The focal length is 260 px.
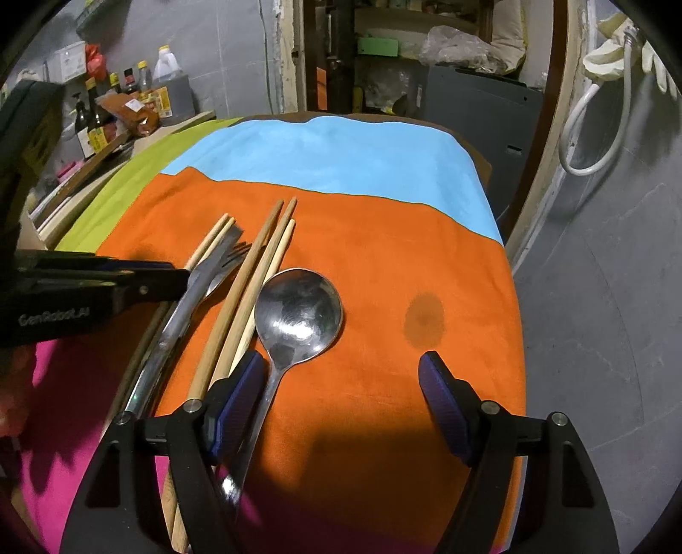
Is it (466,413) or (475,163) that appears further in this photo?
(475,163)

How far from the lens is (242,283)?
14.1cm

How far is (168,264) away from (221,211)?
6.7cm

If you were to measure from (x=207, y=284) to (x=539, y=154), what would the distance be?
83.2 centimetres

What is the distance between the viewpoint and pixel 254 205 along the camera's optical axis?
7.71 inches

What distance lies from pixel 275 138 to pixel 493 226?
24.7 centimetres

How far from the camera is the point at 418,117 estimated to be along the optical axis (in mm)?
831

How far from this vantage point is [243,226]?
0.181 m

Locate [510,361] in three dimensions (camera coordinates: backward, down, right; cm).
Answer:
(-11.3, 4.1, 9.1)

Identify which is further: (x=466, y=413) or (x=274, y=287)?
(x=274, y=287)

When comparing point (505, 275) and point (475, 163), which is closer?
point (505, 275)

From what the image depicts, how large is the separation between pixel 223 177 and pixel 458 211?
0.215 metres

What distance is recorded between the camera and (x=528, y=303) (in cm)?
73.8

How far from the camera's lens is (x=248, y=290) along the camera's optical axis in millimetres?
137

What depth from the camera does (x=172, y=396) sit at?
0.101m

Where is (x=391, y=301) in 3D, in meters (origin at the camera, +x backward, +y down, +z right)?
(-0.138, 0.009, 0.028)

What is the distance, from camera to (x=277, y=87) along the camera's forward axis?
0.508 meters

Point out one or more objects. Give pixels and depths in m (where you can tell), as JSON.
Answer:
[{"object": "steel spoon", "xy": [298, 311], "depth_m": 0.120}, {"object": "dark stain", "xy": [421, 319], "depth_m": 0.129}, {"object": "hose", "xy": [626, 106]}]
